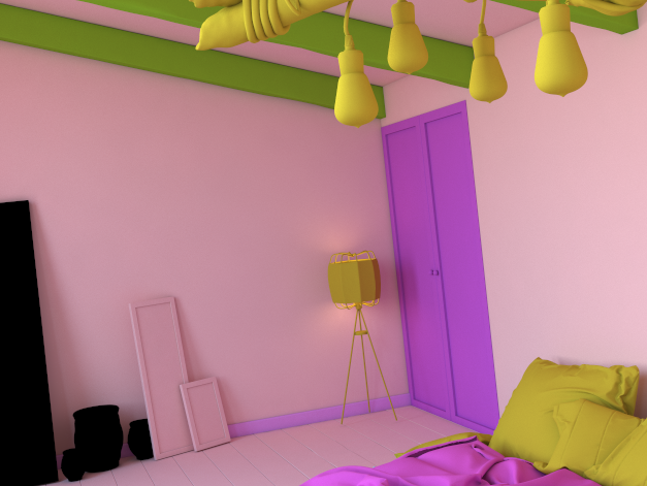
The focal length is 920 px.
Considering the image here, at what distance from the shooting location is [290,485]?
6.37m

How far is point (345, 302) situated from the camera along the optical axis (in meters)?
7.83

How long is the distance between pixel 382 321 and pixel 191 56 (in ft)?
9.60

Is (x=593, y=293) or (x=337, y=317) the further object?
(x=337, y=317)

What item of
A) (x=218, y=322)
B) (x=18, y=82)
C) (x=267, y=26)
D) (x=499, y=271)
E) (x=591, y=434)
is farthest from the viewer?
(x=218, y=322)

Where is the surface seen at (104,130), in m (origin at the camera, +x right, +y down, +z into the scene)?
(-1.83, -0.94, 7.63)

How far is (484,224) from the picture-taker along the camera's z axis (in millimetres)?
6786

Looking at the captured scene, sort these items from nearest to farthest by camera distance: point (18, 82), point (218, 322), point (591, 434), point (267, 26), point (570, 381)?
point (267, 26) < point (591, 434) < point (570, 381) < point (18, 82) < point (218, 322)

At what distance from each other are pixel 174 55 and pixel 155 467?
338cm

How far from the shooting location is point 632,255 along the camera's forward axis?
5202 millimetres

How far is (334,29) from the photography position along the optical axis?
6.30 meters

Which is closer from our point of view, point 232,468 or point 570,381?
point 570,381

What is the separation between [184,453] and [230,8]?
5.93 m

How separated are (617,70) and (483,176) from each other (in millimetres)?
1729

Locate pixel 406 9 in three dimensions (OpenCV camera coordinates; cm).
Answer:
(20, -58, 225)

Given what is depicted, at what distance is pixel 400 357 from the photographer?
8.48 m

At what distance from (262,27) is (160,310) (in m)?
5.77

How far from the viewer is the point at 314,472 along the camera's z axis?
21.8ft

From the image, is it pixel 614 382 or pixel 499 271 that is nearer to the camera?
pixel 614 382

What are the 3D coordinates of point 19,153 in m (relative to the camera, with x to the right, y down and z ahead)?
(-2.48, -0.73, 7.41)

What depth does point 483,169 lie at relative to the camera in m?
6.71

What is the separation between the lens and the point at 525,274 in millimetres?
6318

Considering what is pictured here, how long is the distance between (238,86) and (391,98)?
1366 millimetres
